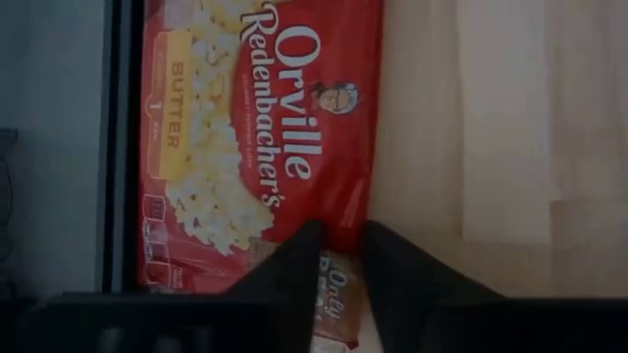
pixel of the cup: can't see any cup
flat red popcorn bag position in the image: (261,137)
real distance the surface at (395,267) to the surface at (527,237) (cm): 4
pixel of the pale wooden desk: (491,127)
